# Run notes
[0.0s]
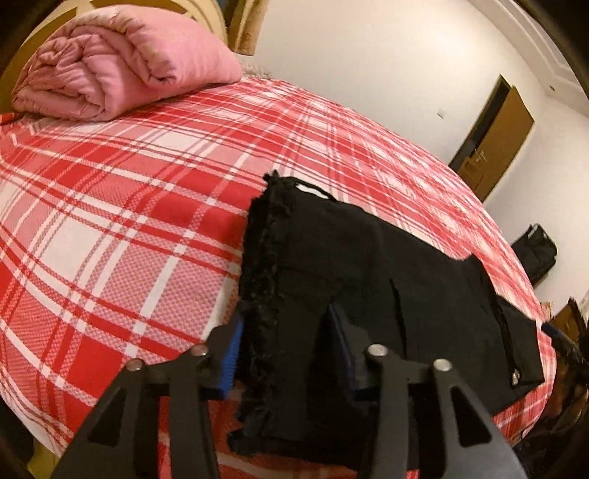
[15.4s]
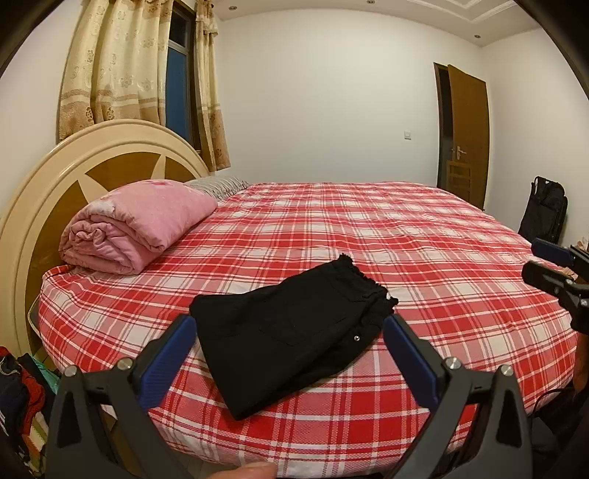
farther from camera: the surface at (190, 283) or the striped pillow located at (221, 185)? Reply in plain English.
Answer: The striped pillow located at (221, 185), it's more distant.
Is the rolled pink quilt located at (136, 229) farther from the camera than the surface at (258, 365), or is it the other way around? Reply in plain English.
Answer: Looks like the rolled pink quilt located at (136, 229).
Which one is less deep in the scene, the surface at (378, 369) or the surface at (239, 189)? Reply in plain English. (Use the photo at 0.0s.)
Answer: The surface at (378, 369) is closer to the camera.
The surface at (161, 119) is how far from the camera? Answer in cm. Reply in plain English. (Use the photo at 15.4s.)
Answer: The depth is 113.9 centimeters.
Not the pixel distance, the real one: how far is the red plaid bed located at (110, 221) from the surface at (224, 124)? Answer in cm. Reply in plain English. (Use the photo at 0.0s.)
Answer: Around 23.1 centimeters, point to point.
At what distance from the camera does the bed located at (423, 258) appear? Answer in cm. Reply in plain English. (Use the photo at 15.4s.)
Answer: It's about 53.0 centimeters away.
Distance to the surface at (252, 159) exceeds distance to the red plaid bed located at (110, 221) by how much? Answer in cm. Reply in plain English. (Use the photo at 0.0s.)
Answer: Around 11.1 centimeters, I think.
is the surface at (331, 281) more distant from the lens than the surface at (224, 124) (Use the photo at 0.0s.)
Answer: no
